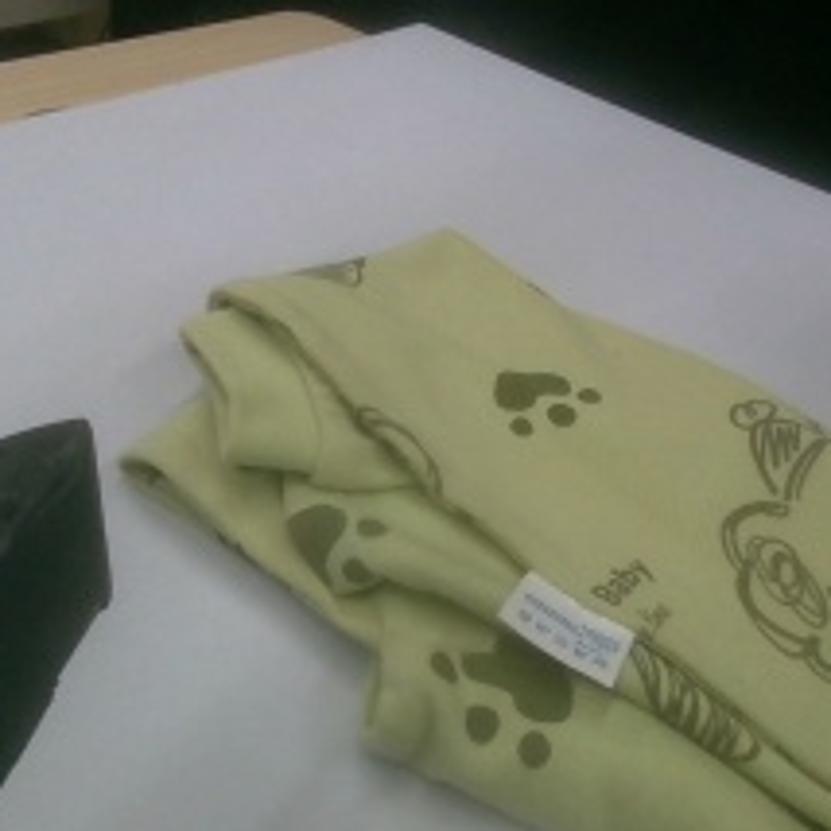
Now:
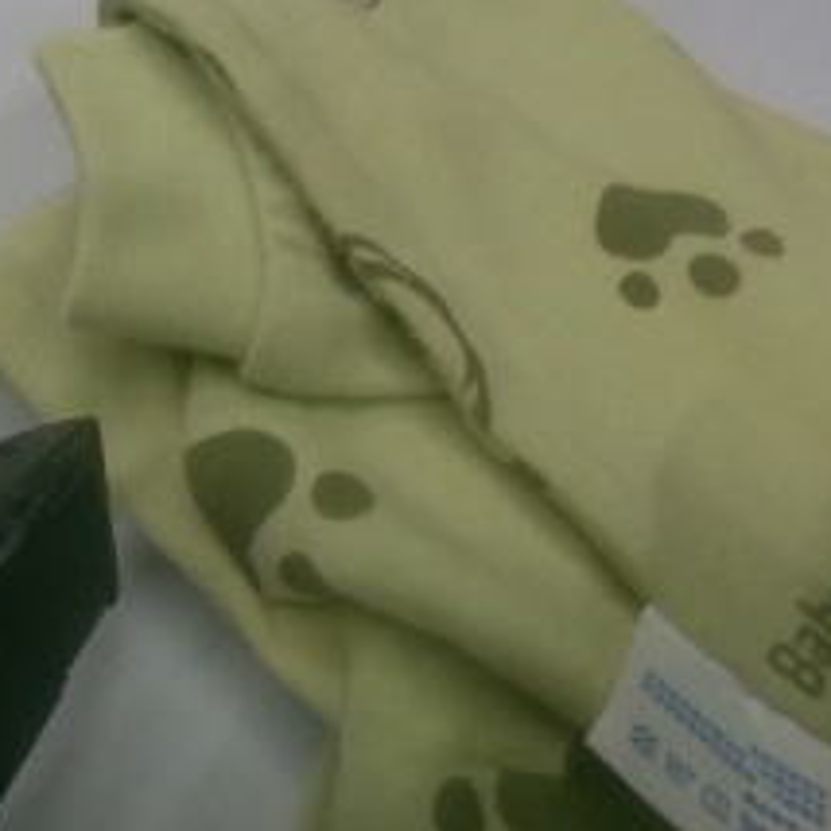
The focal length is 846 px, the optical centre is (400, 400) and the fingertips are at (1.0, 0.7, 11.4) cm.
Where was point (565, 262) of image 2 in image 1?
[479, 414]
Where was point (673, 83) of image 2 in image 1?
[536, 311]
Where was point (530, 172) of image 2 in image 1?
[455, 368]
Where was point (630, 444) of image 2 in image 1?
[521, 501]
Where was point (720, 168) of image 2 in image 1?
[565, 357]
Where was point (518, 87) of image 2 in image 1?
[445, 321]
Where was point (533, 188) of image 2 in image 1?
[458, 376]
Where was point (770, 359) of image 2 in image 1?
[596, 456]
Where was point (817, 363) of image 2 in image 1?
[623, 457]
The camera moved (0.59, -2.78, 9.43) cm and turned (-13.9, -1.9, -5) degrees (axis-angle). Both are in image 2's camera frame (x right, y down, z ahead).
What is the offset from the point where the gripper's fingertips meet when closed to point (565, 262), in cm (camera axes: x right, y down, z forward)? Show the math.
Match in image 1: (479, 414)
Lens distortion: small
Without the rotation = (479, 414) rotated by (13.9, 1.9, 5) degrees = (517, 214)
Shift in x = 517 - 565 = -48 px
Pixels from centre = 517 - 400 = 117 px
Depth = (focal length * move right - pixels from centre * move ahead) / shift = (846 * 0.59 - 117 * 9.43) / (-48) = (499.14 - 1103.31) / (-48) = -604.17 / (-48) = 12.6 cm
Right of the camera = (x - centre x) * depth / focal length = (565 - 400) * 12.6 / 846 = 2.5 cm
Down from the camera = (y - centre y) * depth / focal length = (262 - 400) * 12.6 / 846 = -2.1 cm
Offset = (right, down, depth) - fingertips = (2.5, -2.1, 12.6) - (1.0, 0.7, 11.4) = (1.5, -2.8, 1.2) cm
Would closing now pinch that exact spot? no
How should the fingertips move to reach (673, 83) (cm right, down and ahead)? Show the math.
Match in image 1: (536, 311)
Lens distortion: small
Without the rotation = (536, 311) rotated by (13.9, 1.9, 5) degrees = (591, 107)
Shift in x = 591 - 673 = -82 px
Pixels from centre = 591 - 400 = 191 px
Depth = (focal length * move right - pixels from centre * move ahead) / shift = (846 * 0.59 - 191 * 9.43) / (-82) = (499.14 - 1801.13) / (-82) = -1301.99 / (-82) = 15.9 cm
Right of the camera = (x - centre x) * depth / focal length = (673 - 400) * 15.9 / 846 = 5.1 cm
Down from the camera = (y - centre y) * depth / focal length = (83 - 400) * 15.9 / 846 = -6.0 cm
Offset = (right, down, depth) - fingertips = (5.1, -6.0, 15.9) - (1.0, 0.7, 11.4) = (4.1, -6.7, 4.5) cm
Would closing now pinch that exact spot? no
